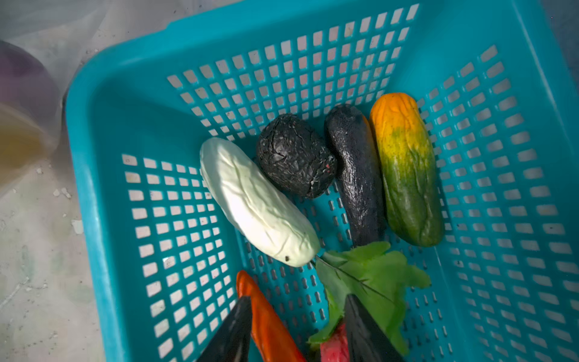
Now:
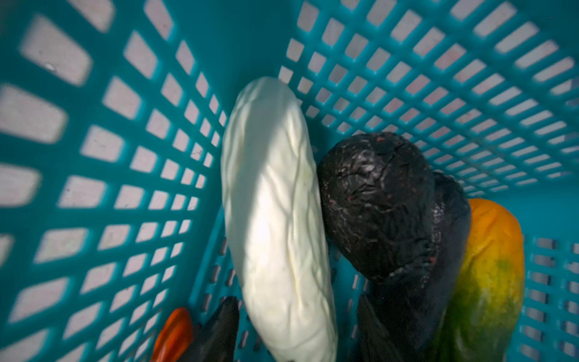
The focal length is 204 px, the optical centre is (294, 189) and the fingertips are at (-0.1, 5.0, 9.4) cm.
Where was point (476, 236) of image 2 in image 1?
[378, 127]
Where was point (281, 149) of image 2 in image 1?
[223, 169]
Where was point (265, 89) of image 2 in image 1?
[205, 148]
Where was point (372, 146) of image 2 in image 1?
[264, 135]
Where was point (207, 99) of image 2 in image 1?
[186, 171]
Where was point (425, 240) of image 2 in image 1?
[315, 159]
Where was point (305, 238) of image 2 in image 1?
[257, 199]
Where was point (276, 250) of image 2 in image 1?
[244, 212]
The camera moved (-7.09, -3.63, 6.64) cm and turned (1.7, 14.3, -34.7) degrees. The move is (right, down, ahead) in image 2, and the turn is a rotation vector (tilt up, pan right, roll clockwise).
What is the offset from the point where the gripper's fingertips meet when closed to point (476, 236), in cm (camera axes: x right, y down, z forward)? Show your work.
Same point in image 1: (378, 127)
Lens distortion: small
With the camera's turn undone = (378, 127) rotated by (-1.7, -14.3, 34.7) degrees = (342, 177)
Parallax in x = 342 - 476 = -134 px
Pixels from centre = 342 - 294 = 48 px
Depth = (focal length · move right - pixels from centre · move ahead) / parallax = (204 · (-7.09) - 48 · 6.64) / (-134) = (-1446.36 - 318.72) / (-134) = -1765.08 / (-134) = 13.2 cm
Right of the camera ≈ 11.8 cm
Down from the camera ≈ 2.8 cm
From the fingertips = (right, down, depth) - fingertips = (11.8, 2.8, 13.2) - (-0.1, 5.0, 9.4) = (11.9, -2.2, 3.8) cm
Between the fingers? no
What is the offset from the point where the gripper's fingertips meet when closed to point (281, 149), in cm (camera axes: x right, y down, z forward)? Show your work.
Same point in image 1: (223, 169)
Lens distortion: small
With the camera's turn undone = (223, 169) rotated by (-1.7, -14.3, 34.7) degrees = (189, 116)
Parallax in x = 189 - 281 = -92 px
Pixels from centre = 189 - 294 = -105 px
Depth = (focal length · move right - pixels from centre · move ahead) / parallax = (204 · (-7.09) - (-105) · 6.64) / (-92) = (-1446.36 - (-697.2)) / (-92) = -749.16 / (-92) = 8.1 cm
Right of the camera = (x - centre x) · depth / focal length = (281 - 294) · 8.1 / 204 = -0.5 cm
Down from the camera = (y - centre y) · depth / focal length = (149 - 189) · 8.1 / 204 = -1.6 cm
From the fingertips = (right, down, depth) - fingertips = (-0.5, -1.6, 8.1) - (-0.1, 5.0, 9.4) = (-0.4, -6.6, -1.3) cm
Between the fingers? no
